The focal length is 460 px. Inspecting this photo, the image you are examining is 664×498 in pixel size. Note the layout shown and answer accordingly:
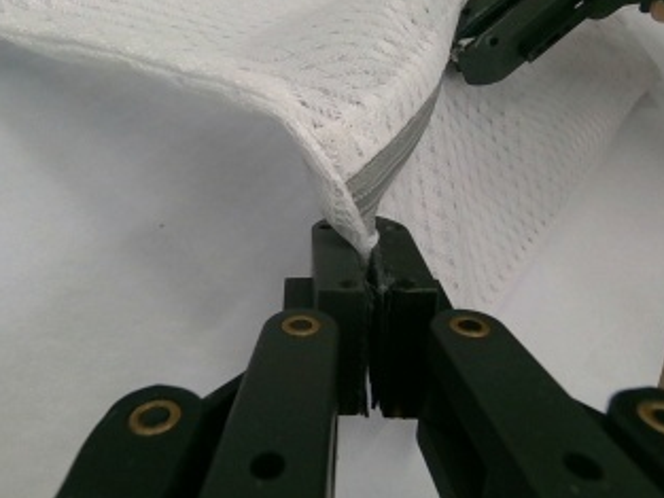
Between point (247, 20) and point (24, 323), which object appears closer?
point (24, 323)

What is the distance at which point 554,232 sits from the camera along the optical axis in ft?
0.641

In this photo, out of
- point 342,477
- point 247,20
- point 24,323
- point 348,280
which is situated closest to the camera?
point 348,280

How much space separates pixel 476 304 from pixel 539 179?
0.071m

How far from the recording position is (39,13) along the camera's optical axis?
0.109 m

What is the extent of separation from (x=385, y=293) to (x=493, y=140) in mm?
136

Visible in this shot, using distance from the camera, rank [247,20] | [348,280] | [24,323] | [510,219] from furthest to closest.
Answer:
1. [510,219]
2. [247,20]
3. [24,323]
4. [348,280]

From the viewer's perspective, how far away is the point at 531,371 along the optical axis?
64 millimetres

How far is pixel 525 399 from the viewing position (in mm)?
59

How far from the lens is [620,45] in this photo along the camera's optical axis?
0.863 feet

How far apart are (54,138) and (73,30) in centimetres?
2.9

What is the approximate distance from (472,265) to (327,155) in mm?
91

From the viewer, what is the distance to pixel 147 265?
0.395 ft

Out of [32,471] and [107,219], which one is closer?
[32,471]

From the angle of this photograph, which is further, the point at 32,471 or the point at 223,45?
the point at 223,45

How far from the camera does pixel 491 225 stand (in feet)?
0.588

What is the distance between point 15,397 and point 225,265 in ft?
0.191

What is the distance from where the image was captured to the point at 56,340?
106mm

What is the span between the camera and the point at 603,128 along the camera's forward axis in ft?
0.763

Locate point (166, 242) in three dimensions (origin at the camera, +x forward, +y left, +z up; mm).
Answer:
(124, 45, 2)

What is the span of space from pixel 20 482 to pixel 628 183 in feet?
0.864

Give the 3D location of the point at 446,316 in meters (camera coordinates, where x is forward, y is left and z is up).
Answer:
(0.077, -0.019, -0.011)

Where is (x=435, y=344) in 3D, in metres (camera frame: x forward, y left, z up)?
(0.072, -0.016, -0.015)
